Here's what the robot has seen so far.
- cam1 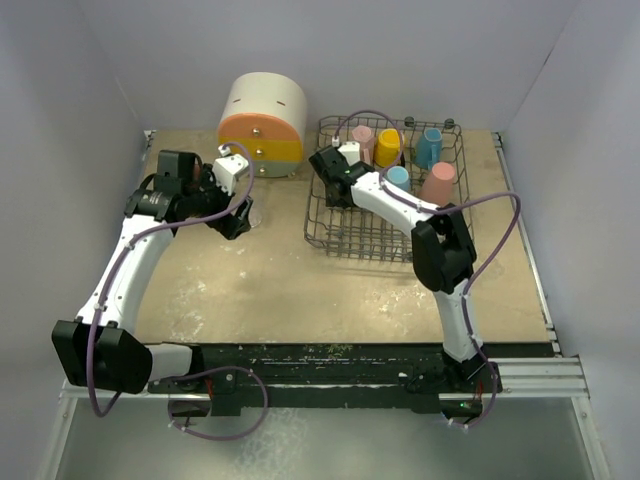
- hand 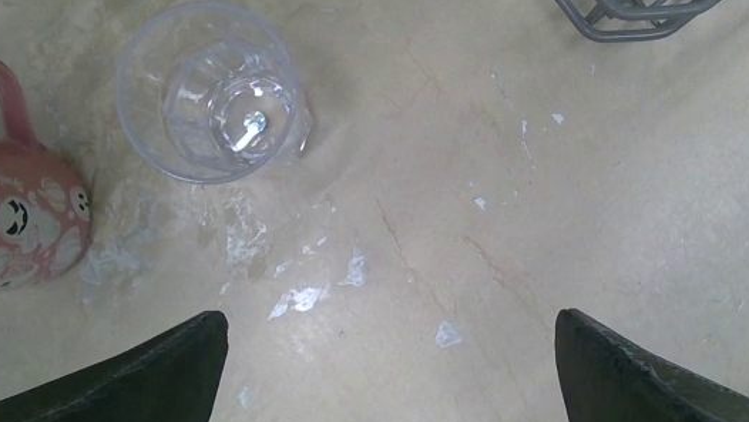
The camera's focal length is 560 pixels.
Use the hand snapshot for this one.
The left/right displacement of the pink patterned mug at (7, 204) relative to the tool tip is 19.2 cm to the left.
